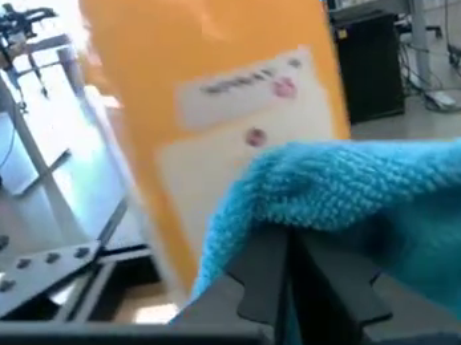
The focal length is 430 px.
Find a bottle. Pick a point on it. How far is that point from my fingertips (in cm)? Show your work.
Where the fingertips would meet: at (288, 234), depth ≈ 11.0 cm
Bottle: at (225, 96), depth ≈ 11.5 cm
Ahead = object depth - fingertip depth = 11.5 - 11.0 = 0.5 cm
Right of the fingertips ≈ -1.6 cm
Down from the fingertips ≈ -3.6 cm
Straight-line distance = sqrt(ahead^2 + right^2 + down^2) = sqrt(0.5^2 + (-1.6)^2 + (-3.6)^2) = 4.0 cm
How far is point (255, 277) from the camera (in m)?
0.07
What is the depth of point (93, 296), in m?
0.23
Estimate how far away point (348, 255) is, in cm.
8.0
